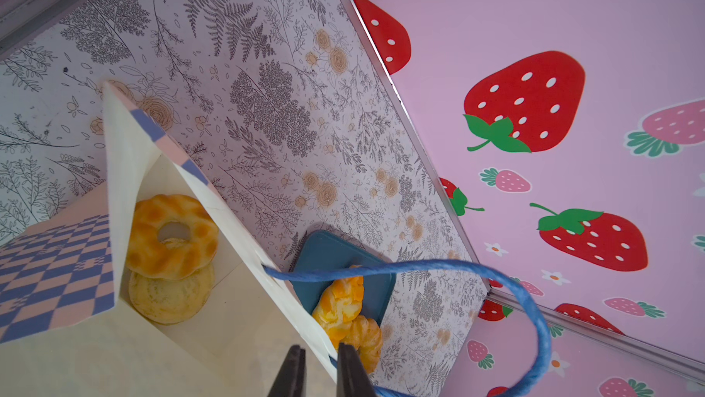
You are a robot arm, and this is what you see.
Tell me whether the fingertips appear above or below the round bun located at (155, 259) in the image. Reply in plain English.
The fingertips appear below the round bun located at (155, 259) in the image.
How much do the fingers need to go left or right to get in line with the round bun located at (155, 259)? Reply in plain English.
The lateral move that lines the hand up with the round bun located at (155, 259) is 18.4 cm left.
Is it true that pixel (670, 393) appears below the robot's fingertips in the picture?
Yes.
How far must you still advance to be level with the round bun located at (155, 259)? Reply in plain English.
Looking down the gripper's axis, the fingertips are behind the round bun located at (155, 259) by 16.3 cm.
